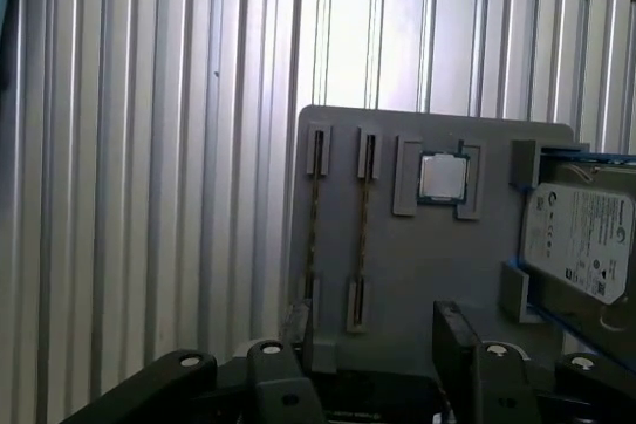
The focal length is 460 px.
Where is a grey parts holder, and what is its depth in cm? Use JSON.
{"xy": [435, 243], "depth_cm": 34.5}
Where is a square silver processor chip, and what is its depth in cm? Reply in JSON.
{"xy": [442, 170], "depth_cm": 33.1}
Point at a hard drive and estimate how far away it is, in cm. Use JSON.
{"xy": [611, 268], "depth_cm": 23.9}
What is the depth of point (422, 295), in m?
0.35
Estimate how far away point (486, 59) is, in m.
0.35
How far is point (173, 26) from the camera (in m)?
0.34
